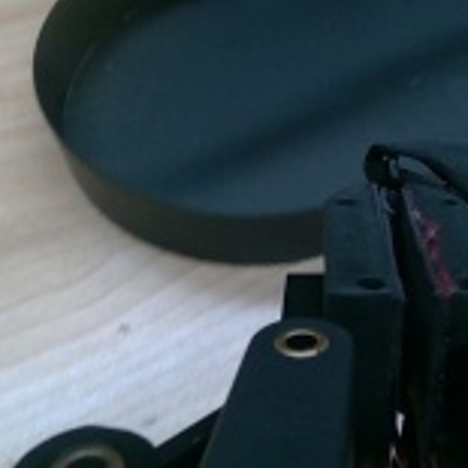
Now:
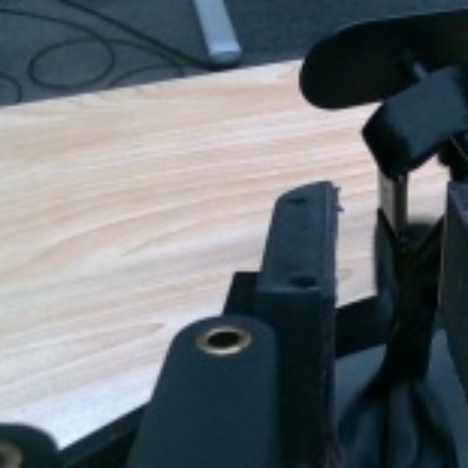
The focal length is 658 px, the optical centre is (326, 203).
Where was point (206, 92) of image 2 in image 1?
out of view
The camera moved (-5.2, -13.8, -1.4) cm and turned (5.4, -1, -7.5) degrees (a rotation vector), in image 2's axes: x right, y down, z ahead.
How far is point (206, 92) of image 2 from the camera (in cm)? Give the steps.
Match in image 1: out of view, so can't triangulate
Depth by eye: about 42.1 cm
